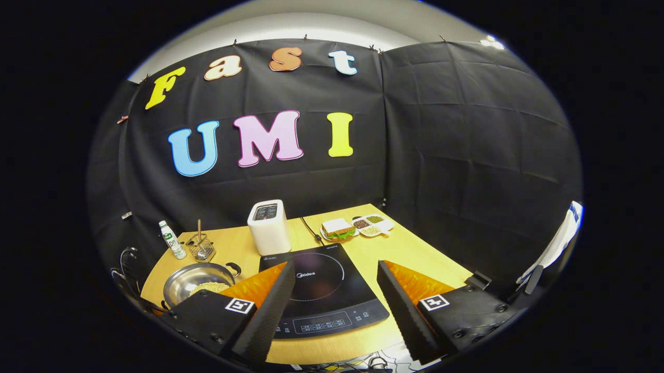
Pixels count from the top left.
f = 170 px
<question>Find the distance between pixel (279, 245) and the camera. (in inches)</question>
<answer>about 20.4 in</answer>
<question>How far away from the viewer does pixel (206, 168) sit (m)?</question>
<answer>about 0.710 m</answer>
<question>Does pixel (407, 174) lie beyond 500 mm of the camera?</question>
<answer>yep</answer>
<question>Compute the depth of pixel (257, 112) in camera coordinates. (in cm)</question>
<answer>about 74.1 cm</answer>
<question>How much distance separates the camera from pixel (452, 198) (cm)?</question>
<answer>about 75.6 cm</answer>
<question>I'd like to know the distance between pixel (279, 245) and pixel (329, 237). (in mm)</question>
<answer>about 187 mm</answer>
